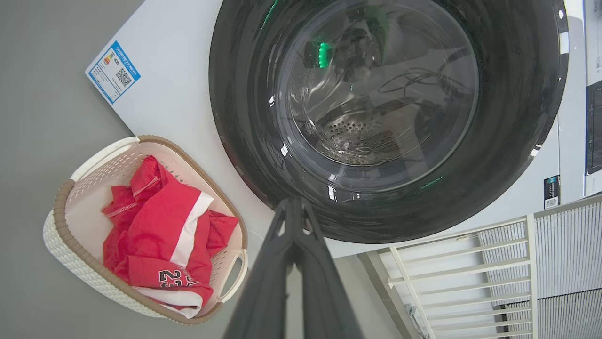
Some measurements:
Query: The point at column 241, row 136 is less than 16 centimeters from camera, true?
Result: no
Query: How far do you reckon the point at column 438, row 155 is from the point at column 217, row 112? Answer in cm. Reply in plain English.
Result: The point at column 438, row 155 and the point at column 217, row 112 are 34.9 centimeters apart.
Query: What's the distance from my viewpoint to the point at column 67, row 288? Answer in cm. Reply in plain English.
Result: From where the picture was taken, the point at column 67, row 288 is about 31.0 centimeters away.
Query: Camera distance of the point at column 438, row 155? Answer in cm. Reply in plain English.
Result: The range from the camera to the point at column 438, row 155 is 35.2 centimeters.
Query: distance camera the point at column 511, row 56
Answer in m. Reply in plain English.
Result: The distance from the camera to the point at column 511, row 56 is 0.251 meters.
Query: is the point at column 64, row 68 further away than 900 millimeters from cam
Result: no
